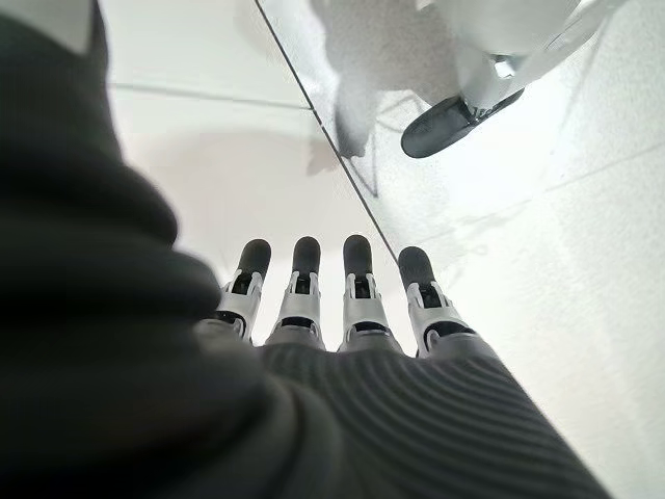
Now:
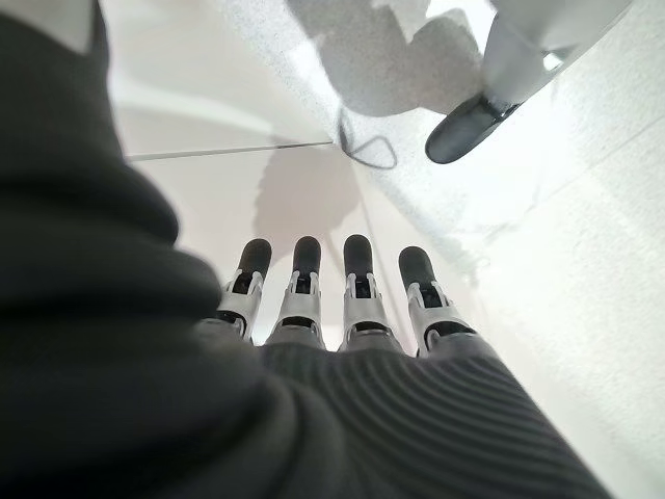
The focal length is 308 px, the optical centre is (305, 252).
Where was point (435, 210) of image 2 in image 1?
[397, 200]
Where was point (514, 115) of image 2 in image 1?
[491, 121]
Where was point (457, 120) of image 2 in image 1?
[431, 118]
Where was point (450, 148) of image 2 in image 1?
[423, 144]
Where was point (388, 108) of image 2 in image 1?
[375, 87]
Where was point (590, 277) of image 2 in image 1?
[518, 293]
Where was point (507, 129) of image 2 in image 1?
[480, 136]
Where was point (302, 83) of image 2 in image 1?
[298, 39]
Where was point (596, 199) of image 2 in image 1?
[543, 223]
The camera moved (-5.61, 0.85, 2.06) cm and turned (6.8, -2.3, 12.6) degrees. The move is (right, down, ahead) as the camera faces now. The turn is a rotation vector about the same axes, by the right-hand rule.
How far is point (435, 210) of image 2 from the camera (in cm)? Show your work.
Match in image 1: (397, 200)
Lens distortion: small
With the camera's turn undone = (397, 200) rotated by (-6.8, 2.3, -12.6) degrees = (399, 216)
Disparity in x = 399 - 435 = -36 px
Pixels from centre = 399 - 305 = 94 px
Depth = (focal length * move right - pixels from centre * move ahead) / disparity = (308 * (-5.61) - 94 * 2.06) / (-36) = (-1727.88 - 193.64) / (-36) = -1921.52 / (-36) = 53.4 cm
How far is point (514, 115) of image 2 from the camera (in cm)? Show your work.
Match in image 1: (491, 121)
Lens distortion: small
With the camera's turn undone = (491, 121) rotated by (-6.8, 2.3, -12.6) degrees = (470, 123)
Disparity in x = 470 - 514 = -44 px
Pixels from centre = 470 - 305 = 165 px
Depth = (focal length * move right - pixels from centre * move ahead) / disparity = (308 * (-5.61) - 165 * 2.06) / (-44) = (-1727.88 - 339.9) / (-44) = -2067.78 / (-44) = 47.0 cm
